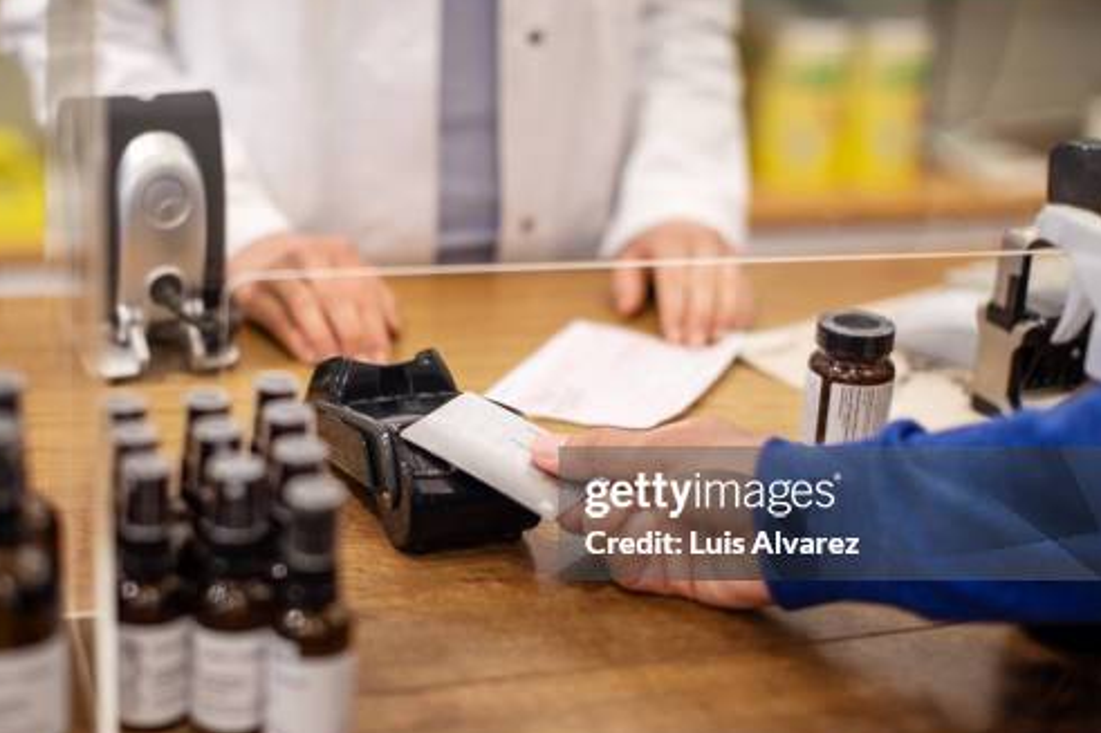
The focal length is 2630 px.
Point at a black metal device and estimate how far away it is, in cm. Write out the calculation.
Position in the image: (400, 465)
Endpoints: (330, 359), (478, 543)
Size in the image = √((478 - 330)² + (543 - 359)²) = 236 px
Real size ≈ 12.0 cm
Distance = focal length · real size / size in the image = 2630 · 12.0 / 236 = 133.7 cm
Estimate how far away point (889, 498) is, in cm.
125.0
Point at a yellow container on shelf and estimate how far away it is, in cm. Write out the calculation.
Position in the image: (799, 106)
Endpoints: (788, 193), (810, 19)
Size in the image = √((810 - 788)² + (193 - 19)²) = 175 px
Real size ≈ 17.3 cm
Distance = focal length · real size / size in the image = 2630 · 17.3 / 175 = 260.0 cm
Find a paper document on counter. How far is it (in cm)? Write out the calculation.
Position in the image: (613, 377)
Endpoints: (487, 393), (734, 359)
Size in the image = √((734 - 487)² + (393 - 359)²) = 249 px
Real size ≈ 14.5 cm
Distance = focal length · real size / size in the image = 2630 · 14.5 / 249 = 153.2 cm
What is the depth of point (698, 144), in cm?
191.2
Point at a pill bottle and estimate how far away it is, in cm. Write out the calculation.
Position in the image: (848, 377)
Endpoints: (835, 442), (864, 310)
Size in the image = √((864 - 835)² + (442 - 310)²) = 135 px
Real size ≈ 7.0 cm
Distance = focal length · real size / size in the image = 2630 · 7.0 / 135 = 136.4 cm
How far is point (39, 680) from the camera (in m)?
1.110
